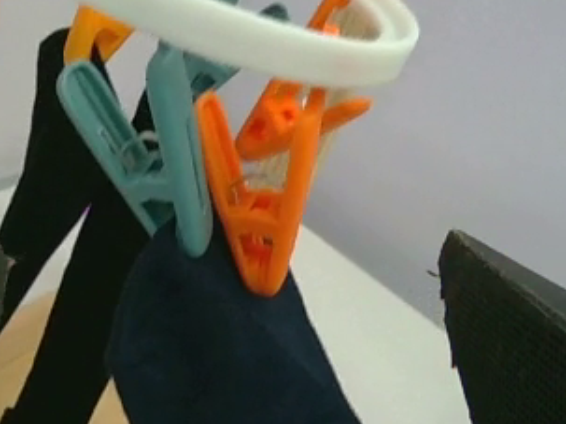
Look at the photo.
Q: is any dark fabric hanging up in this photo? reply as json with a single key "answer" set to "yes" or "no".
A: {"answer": "yes"}
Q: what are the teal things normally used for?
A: clipping laundry up to dry
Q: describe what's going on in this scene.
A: dark pieces of fabric hang from teal and orange plastic pegs under a rounded white frame. the background is plain and pale, with a tan patch at the lower left. a black textured object pokes in from the right edge.
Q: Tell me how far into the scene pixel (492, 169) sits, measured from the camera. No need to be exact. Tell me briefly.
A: Close to 88 cm.
